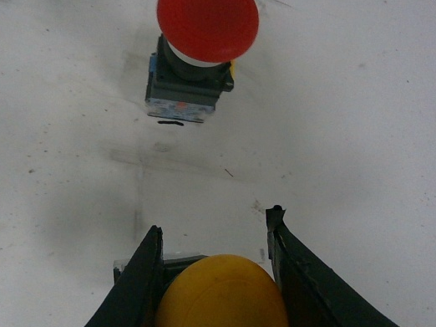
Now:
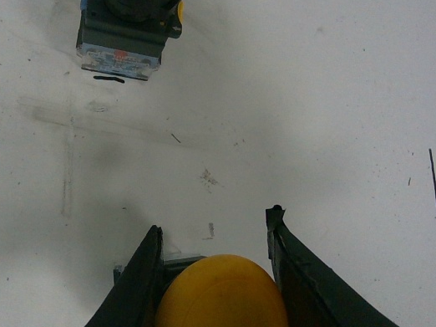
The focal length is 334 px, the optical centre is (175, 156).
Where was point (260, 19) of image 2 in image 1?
[303, 61]
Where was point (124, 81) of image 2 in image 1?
[183, 124]
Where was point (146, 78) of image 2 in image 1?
[202, 121]
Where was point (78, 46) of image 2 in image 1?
[147, 99]
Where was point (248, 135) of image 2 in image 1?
[294, 168]
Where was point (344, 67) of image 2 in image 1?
[388, 99]
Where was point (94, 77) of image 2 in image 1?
[158, 122]
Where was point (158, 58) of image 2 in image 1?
[213, 107]
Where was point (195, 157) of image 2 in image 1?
[246, 189]
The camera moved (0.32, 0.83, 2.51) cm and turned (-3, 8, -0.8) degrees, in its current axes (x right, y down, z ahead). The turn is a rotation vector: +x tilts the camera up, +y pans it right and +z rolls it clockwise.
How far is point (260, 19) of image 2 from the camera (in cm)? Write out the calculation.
Same point in image 1: (303, 61)
Lens distortion: small
With the camera's turn undone = (303, 61) rotated by (3, -8, 0.8) degrees = (255, 48)
Parallax in y = 48 − 19 = 29 px
Pixels from centre = 48 − 156 = -108 px
Depth = (focal length × move down − pixels from centre × move ahead) / parallax = (334 × 0.83 − (-108) × 2.51) / 29 = (277.22 − (-271.08)) / 29 = 548.3 / 29 = 18.9 cm
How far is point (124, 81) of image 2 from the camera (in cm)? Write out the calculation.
Same point in image 1: (183, 124)
Lens distortion: small
With the camera's turn undone = (183, 124) rotated by (3, -8, 0.8) degrees = (137, 106)
Parallax in y = 106 − 81 = 25 px
Pixels from centre = 106 − 156 = -50 px
Depth = (focal length × move down − pixels from centre × move ahead) / parallax = (334 × 0.83 − (-50) × 2.51) / 25 = (277.22 − (-125.5)) / 25 = 402.72 / 25 = 16.1 cm
